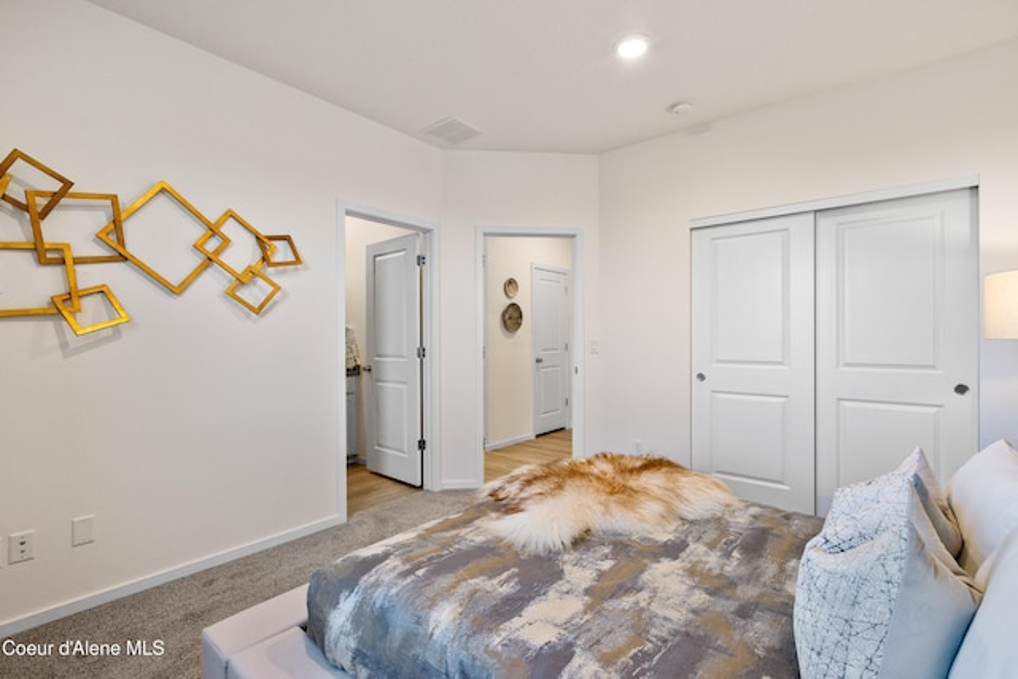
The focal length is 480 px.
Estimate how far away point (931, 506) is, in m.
1.181
